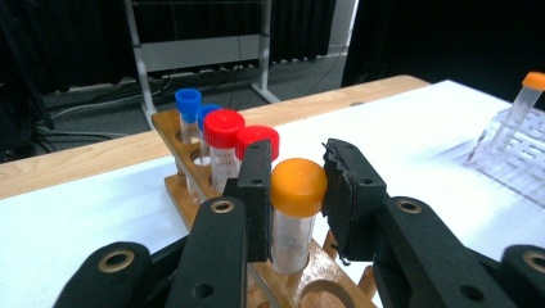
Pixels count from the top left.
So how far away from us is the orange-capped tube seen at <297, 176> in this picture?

9.1 cm

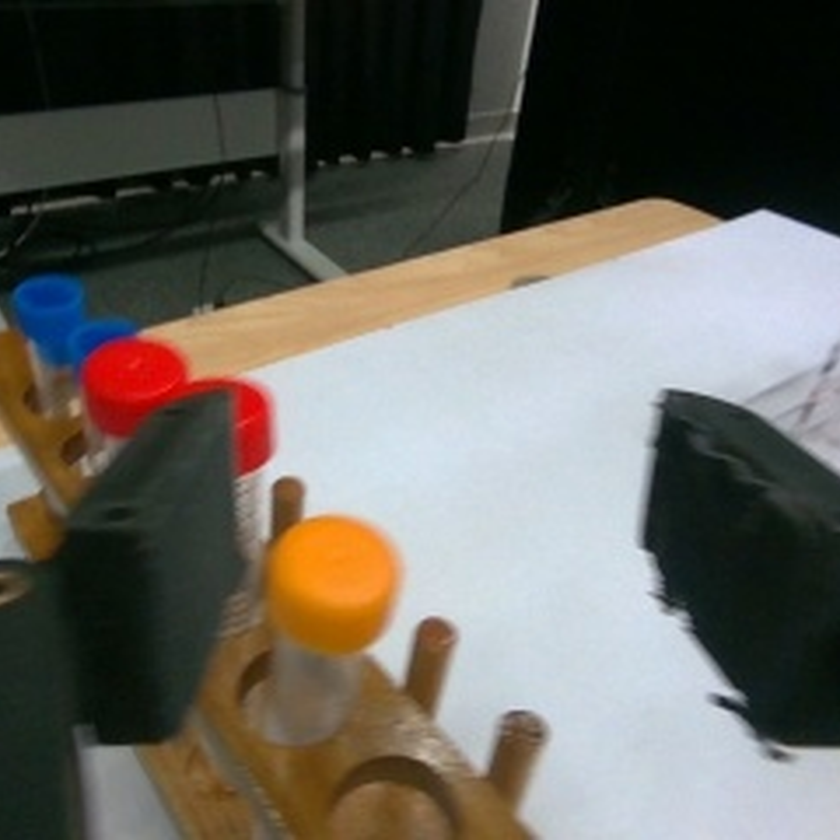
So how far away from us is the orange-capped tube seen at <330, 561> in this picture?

12.4 cm

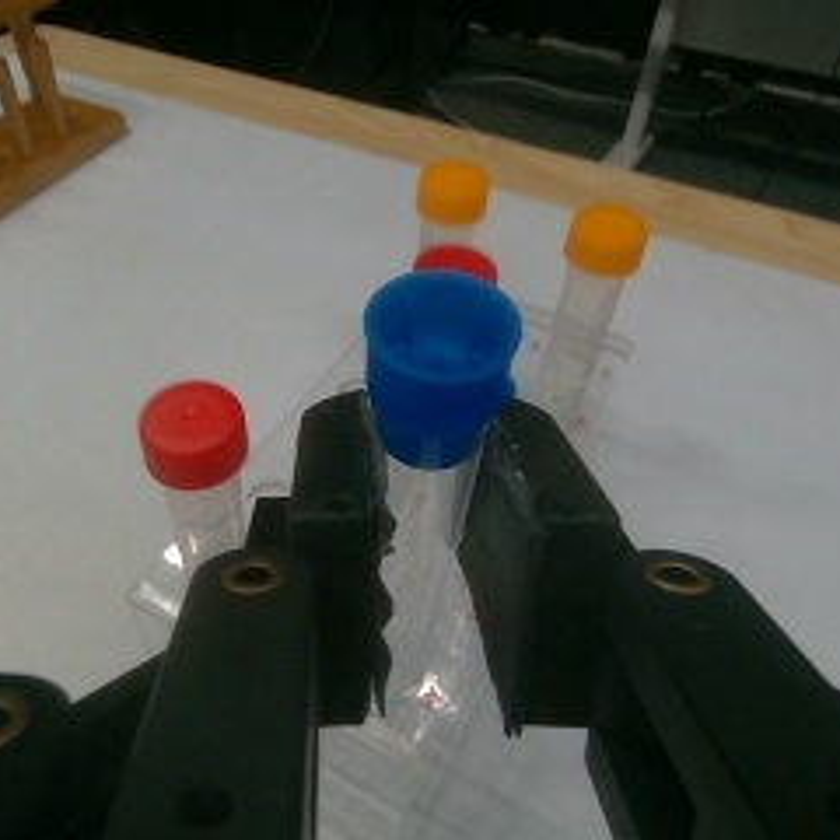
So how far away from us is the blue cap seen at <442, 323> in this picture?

7.1 cm

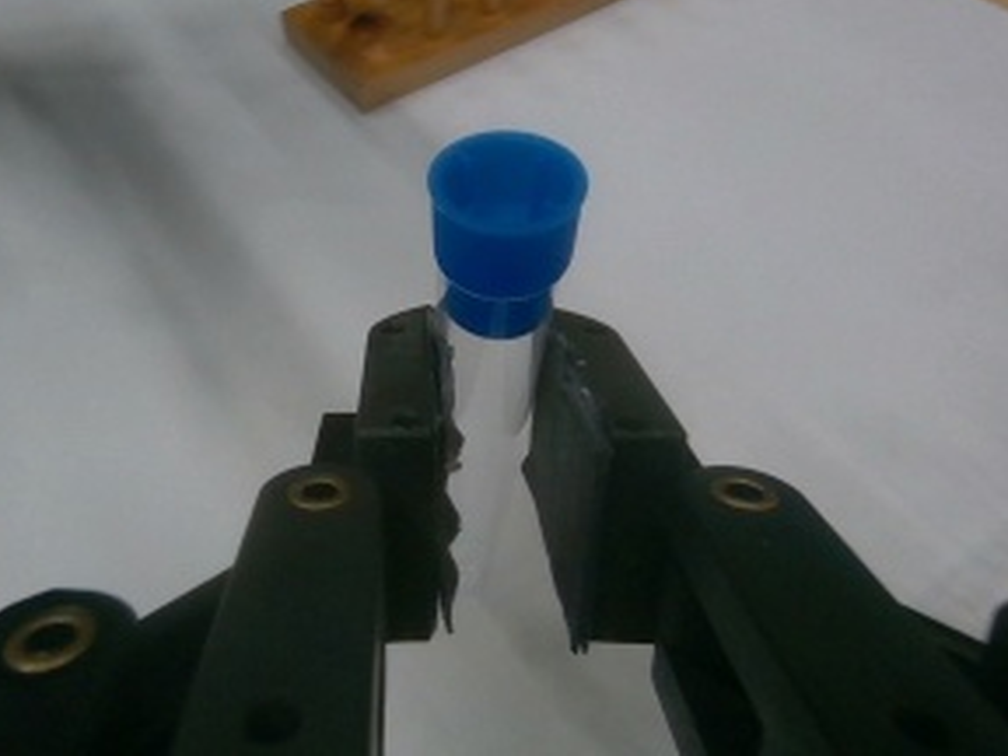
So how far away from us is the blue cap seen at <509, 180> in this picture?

6.9 cm

